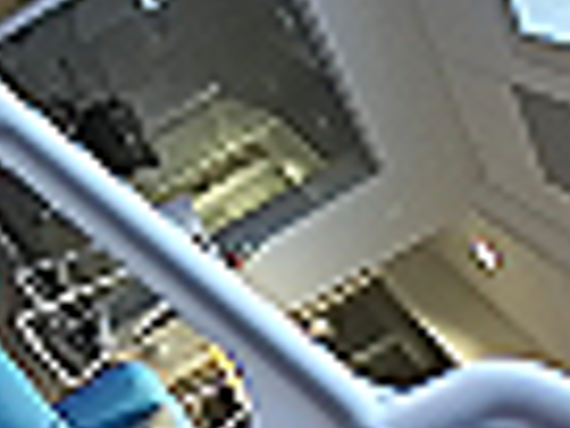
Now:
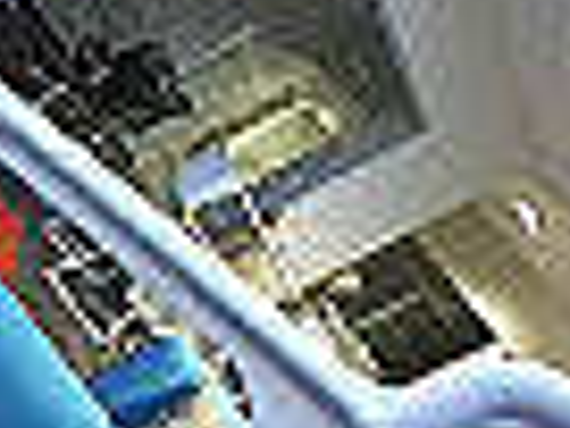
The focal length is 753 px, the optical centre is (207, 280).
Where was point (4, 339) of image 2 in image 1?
out of view
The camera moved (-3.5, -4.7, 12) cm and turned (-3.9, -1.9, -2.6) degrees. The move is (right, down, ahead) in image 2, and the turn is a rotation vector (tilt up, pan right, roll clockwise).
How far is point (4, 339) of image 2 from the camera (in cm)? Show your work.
Match in image 1: out of view, so can't triangulate
Depth: about 105.5 cm
